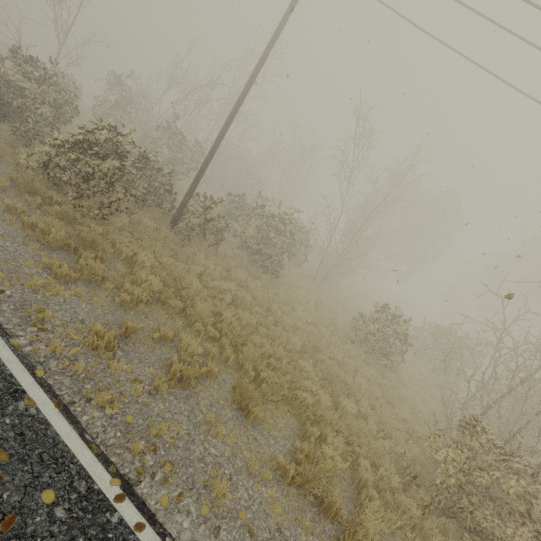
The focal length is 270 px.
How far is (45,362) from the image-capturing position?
13.9 feet

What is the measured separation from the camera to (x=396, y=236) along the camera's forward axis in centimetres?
3081

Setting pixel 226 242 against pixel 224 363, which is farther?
pixel 226 242

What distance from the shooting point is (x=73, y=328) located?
4.93 meters

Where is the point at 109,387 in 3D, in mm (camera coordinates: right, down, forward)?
(-2695, 1959, 4527)

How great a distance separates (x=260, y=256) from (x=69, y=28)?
1657cm

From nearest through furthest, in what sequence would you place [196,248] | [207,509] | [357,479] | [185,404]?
[207,509] → [185,404] → [357,479] → [196,248]

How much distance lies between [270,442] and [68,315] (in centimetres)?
473

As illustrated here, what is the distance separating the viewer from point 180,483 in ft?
12.9

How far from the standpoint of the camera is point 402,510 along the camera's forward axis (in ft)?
18.9

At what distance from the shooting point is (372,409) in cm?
938

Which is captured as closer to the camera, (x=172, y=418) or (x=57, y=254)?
(x=172, y=418)

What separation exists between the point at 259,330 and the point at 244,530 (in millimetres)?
5540

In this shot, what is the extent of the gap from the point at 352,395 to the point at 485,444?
360cm

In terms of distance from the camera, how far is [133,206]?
37.9ft

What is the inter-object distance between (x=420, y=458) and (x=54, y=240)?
11.4 meters

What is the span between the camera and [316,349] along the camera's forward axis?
10.8m

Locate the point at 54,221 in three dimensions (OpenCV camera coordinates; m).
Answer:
(-5.47, -1.25, 6.85)

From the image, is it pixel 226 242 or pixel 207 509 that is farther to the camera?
pixel 226 242

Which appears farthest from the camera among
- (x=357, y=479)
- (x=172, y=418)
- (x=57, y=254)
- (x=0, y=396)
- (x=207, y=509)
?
(x=57, y=254)

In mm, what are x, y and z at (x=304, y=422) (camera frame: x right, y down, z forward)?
(854, 3786, 6750)

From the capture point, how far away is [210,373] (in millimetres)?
5984

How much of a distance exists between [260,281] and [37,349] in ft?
29.7
